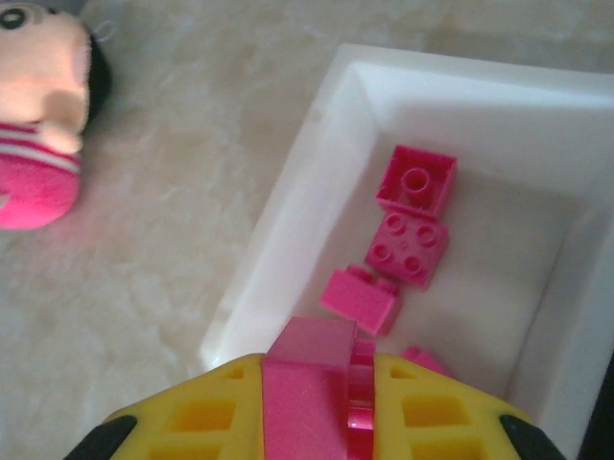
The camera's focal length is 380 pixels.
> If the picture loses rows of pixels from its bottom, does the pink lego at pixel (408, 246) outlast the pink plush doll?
no
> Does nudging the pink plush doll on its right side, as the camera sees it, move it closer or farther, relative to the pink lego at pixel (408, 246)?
farther
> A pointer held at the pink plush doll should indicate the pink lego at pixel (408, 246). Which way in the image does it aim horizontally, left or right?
right
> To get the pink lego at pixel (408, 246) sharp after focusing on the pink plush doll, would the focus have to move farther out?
no
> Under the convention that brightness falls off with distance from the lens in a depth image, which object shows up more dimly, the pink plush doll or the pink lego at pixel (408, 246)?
the pink plush doll
